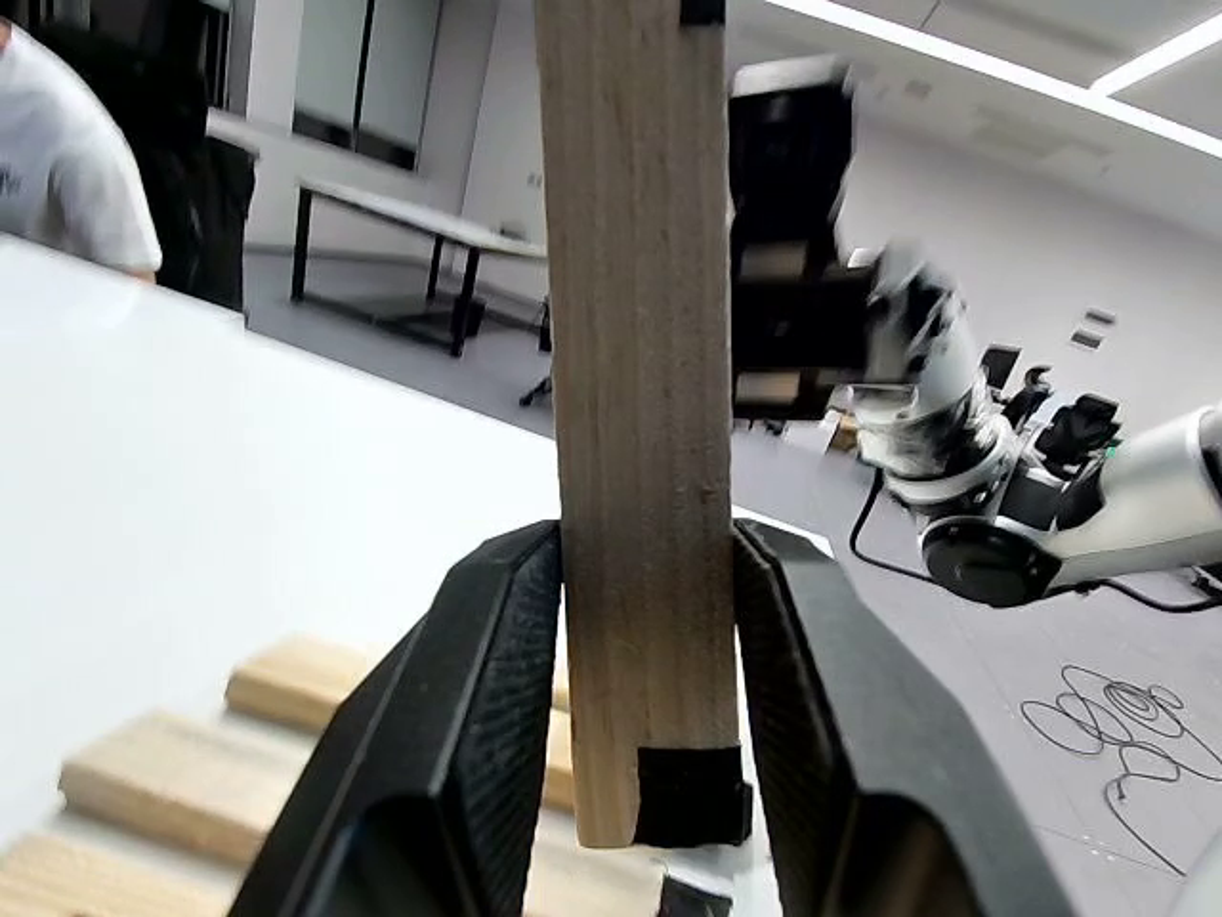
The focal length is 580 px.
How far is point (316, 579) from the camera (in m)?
0.353
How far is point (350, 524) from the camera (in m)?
0.416
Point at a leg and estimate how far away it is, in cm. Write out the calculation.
Pixel: (634, 383)
Edges: (556, 425), (730, 420)
Size in pixels = √((730 − 556)² + (425 − 420)²) = 174 px
Real size ≈ 2.6 cm
Depth = focal length × real size ÷ size in pixels = 580 × 2.6 ÷ 174 = 8.7 cm
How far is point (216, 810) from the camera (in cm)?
20.0
